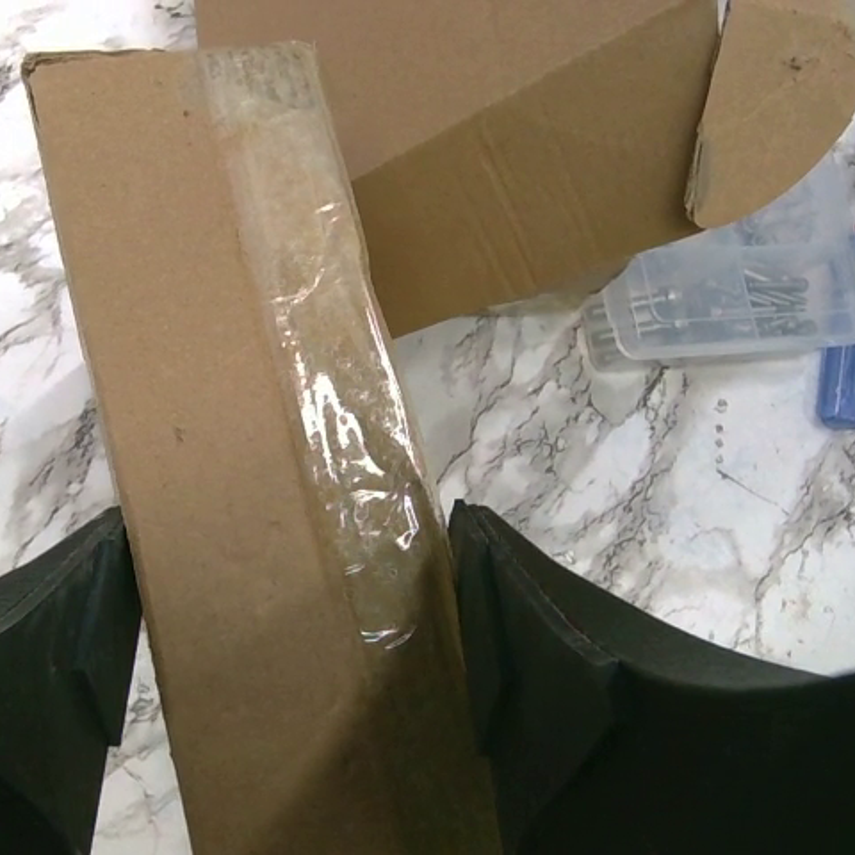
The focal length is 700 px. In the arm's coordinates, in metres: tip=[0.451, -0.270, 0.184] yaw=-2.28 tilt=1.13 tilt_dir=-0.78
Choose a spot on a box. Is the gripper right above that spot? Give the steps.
Box: at (284, 521)
Where the gripper would land: (300, 524)
Error right in the picture ≈ -0.004 m
Error up in the picture ≈ -0.001 m
Picture right, in the arm's axes = (cos(yaw), sin(yaw)) = (cos(-2.28), sin(-2.28)) = (-0.651, -0.759)
Picture up, in the arm's axes = (-sin(yaw), cos(yaw)) = (0.759, -0.651)
Move = error right × picture right + error up × picture up = -0.004 × (-0.651, -0.759) + (-0.001) × (0.759, -0.651) = (0.002, 0.004) m
New position = tip + move = (0.451, -0.270) + (0.002, 0.004) = (0.453, -0.266) m
Distance to move = √(0.002² + 0.004²) = 0.004 m
Lined up (within 0.02 m)? 0.004 < 0.02, so yes
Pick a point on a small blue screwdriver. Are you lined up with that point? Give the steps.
Small blue screwdriver: at (846, 387)
Where the gripper would land: (300, 524)
Error right in the picture ≈ 0.300 m
Error up in the picture ≈ 0.096 m
Picture right, in the arm's axes = (cos(yaw), sin(yaw)) = (cos(-2.28), sin(-2.28)) = (-0.651, -0.759)
Picture up, in the arm's axes = (-sin(yaw), cos(yaw)) = (0.759, -0.651)
Move = error right × picture right + error up × picture up = 0.300 × (-0.651, -0.759) + 0.096 × (0.759, -0.651) = (-0.122, -0.290) m
New position = tip + move = (0.451, -0.270) + (-0.122, -0.290) = (0.329, -0.560) m
Distance to move = √((-0.122)² + (-0.290)²) = 0.315 m
Lined up (within 0.02 m)? 0.315 ≥ 0.02, so no
